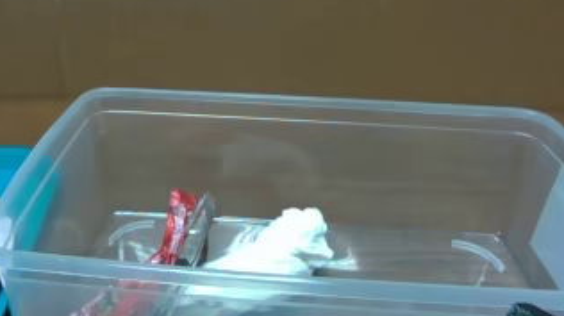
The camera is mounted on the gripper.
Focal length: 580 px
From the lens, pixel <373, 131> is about 0.42m away.
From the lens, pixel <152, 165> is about 0.42m away.
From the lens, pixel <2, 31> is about 0.57m away.
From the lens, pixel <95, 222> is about 0.40m away.
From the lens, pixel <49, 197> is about 0.31m away.
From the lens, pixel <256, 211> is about 0.44m away.
